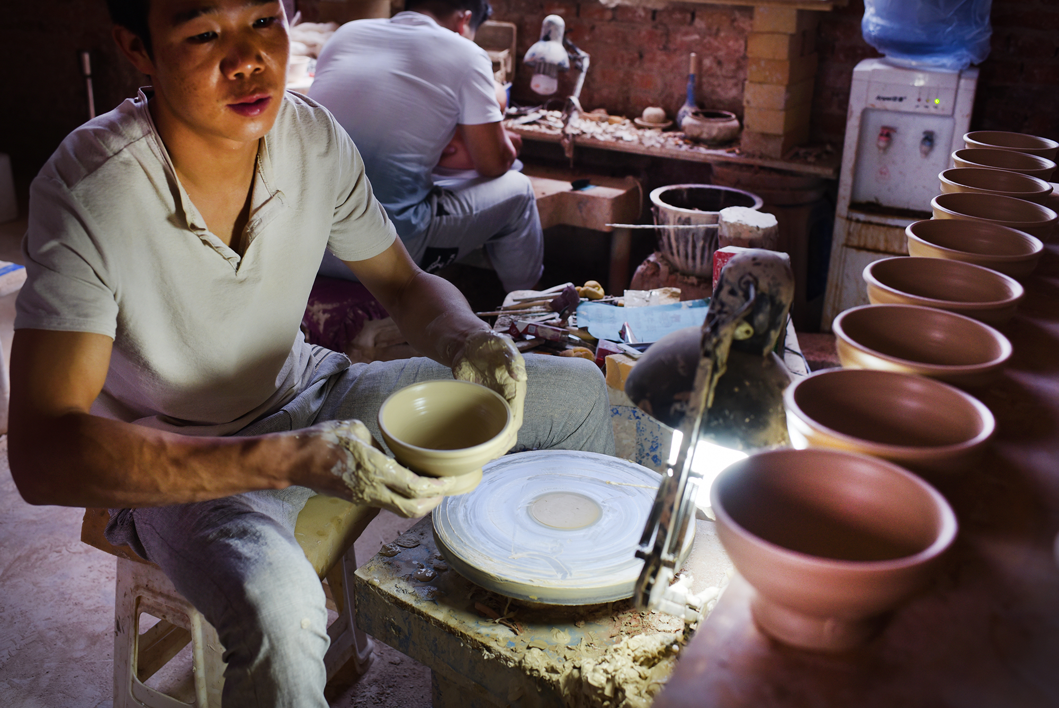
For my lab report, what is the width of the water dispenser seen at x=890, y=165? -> 1 foot
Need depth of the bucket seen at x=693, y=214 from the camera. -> 10 feet
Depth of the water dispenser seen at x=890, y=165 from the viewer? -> 10 feet
